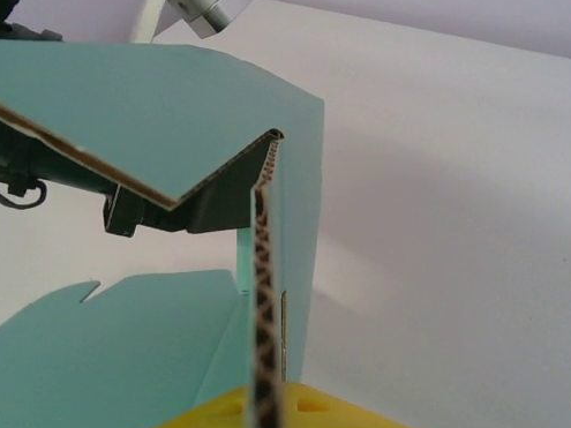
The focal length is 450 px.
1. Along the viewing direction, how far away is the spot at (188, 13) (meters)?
Approximately 0.17 m.
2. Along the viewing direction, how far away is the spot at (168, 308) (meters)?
Approximately 0.34 m.
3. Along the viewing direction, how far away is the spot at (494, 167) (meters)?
Approximately 0.40 m.
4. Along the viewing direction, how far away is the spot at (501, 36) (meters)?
Approximately 0.48 m.
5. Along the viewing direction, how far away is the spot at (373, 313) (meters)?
Approximately 0.33 m.
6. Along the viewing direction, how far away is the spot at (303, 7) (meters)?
Approximately 0.64 m.
